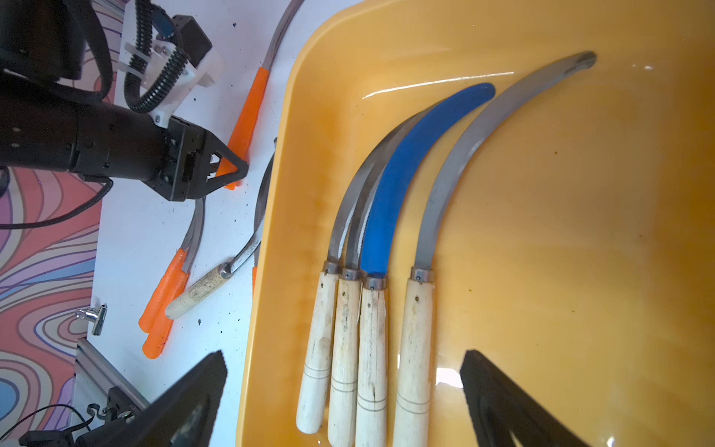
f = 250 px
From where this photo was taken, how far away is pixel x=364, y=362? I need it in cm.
Approximately 19.7 cm.
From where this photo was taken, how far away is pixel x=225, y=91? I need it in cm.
Approximately 35.6 cm.
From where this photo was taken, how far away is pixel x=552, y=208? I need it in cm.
Approximately 16.4 cm.
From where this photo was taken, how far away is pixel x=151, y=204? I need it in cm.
Approximately 44.2 cm.
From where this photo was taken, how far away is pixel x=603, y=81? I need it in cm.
Approximately 15.5 cm.
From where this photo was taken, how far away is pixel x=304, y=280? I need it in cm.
Approximately 22.9 cm.
